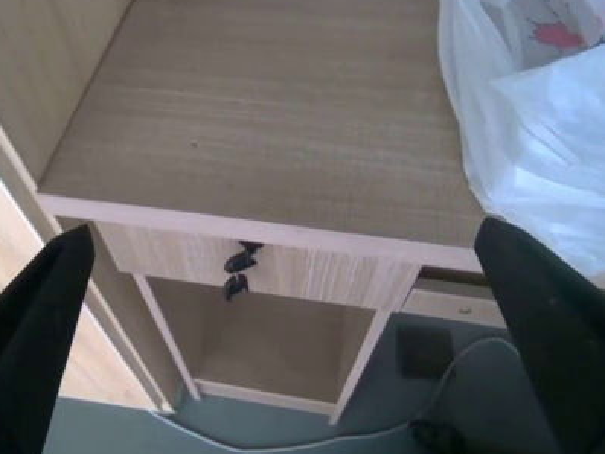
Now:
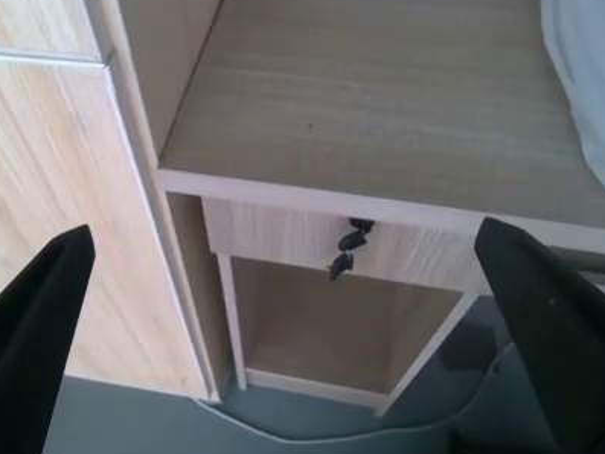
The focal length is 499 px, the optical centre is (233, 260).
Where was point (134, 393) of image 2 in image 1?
[88, 405]
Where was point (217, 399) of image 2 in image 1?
[169, 410]
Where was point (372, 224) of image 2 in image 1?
[260, 246]
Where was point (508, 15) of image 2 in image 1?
[412, 27]
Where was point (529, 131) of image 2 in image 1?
[417, 148]
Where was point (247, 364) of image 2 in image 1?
[195, 376]
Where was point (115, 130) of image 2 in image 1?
out of view
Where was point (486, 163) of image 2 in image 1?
[368, 183]
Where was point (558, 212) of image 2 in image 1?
[435, 233]
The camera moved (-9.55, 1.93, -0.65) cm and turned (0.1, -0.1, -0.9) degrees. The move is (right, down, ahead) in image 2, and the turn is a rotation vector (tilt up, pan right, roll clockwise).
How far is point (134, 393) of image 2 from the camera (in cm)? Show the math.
In image 1: (88, 405)
Lens distortion: small
With the camera's turn undone = (88, 405) rotated by (-0.1, 0.1, 0.9) degrees = (87, 404)
Parallax in x = 87 - 134 = -47 px
Pixels from centre = 87 - 233 = -146 px
Depth = (focal length × move right - pixels from centre × move ahead) / parallax = (499 × (-9.55) - (-146) × (-0.65)) / (-47) = (-4765.45 - 94.9) / (-47) = -4860.35 / (-47) = 103.4 cm
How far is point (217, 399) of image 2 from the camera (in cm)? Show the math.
In image 1: (169, 410)
Lens distortion: small
With the camera's turn undone = (169, 410) rotated by (-0.1, 0.1, 0.9) degrees = (167, 410)
Parallax in x = 167 - 217 = -50 px
Pixels from centre = 167 - 233 = -66 px
Depth = (focal length × move right - pixels from centre × move ahead) / parallax = (499 × (-9.55) - (-66) × (-0.65)) / (-50) = (-4765.45 - 42.9) / (-50) = -4808.35 / (-50) = 96.2 cm
